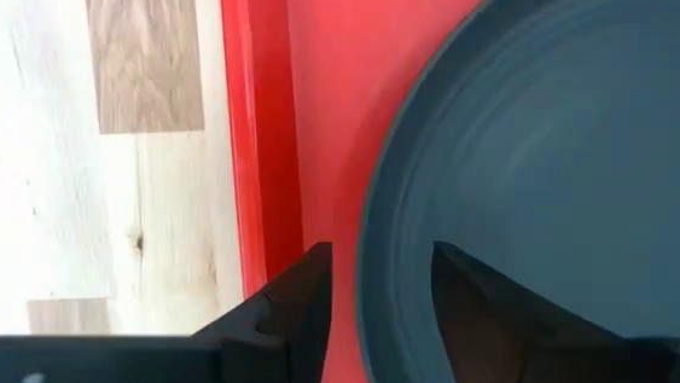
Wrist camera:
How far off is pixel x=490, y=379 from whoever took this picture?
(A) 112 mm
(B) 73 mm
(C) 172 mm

B

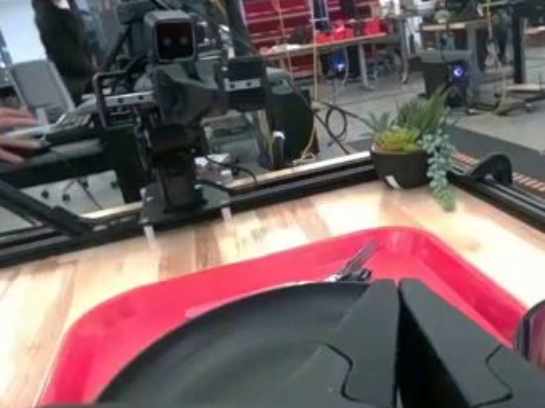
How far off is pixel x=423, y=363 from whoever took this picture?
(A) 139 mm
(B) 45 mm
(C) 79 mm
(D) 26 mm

C

